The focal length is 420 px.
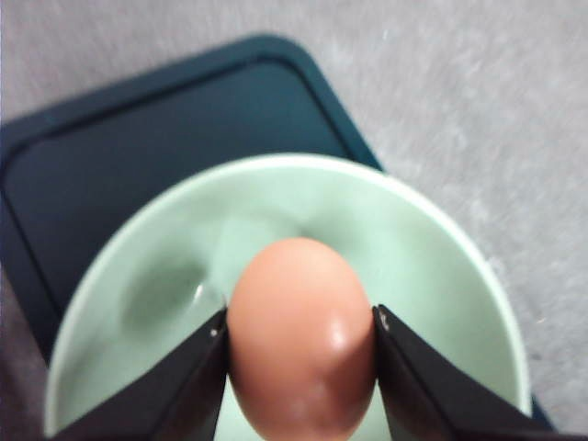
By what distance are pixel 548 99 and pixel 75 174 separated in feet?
0.840

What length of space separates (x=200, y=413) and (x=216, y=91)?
0.512ft

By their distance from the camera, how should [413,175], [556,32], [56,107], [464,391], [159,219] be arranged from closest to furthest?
[464,391] < [159,219] < [56,107] < [413,175] < [556,32]

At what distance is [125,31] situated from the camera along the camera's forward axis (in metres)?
0.211

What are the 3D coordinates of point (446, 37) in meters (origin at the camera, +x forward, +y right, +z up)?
(0.247, 0.083, 0.108)

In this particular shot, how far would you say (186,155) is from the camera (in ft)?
0.633

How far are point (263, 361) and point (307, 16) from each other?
0.198 metres

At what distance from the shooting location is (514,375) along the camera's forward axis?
0.128m

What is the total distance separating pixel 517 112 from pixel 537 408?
0.511 ft

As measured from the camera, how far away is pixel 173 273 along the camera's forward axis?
0.145 m

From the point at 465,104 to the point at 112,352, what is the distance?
21.1 cm

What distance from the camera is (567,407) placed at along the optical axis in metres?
0.194

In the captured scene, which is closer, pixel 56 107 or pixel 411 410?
pixel 411 410

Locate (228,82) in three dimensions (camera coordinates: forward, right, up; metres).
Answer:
(0.208, -0.038, 0.068)

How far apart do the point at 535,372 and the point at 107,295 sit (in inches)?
7.38

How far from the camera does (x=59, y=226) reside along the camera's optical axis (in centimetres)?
17.4

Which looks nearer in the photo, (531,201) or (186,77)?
(186,77)

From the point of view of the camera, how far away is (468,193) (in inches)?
8.58

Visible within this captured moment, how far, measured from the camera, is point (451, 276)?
14.2 centimetres

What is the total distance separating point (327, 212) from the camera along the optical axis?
154mm

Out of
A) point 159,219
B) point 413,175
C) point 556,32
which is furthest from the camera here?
point 556,32

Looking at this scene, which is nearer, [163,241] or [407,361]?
[407,361]

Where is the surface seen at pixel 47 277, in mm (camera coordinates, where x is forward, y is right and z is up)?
(168, -103, -23)
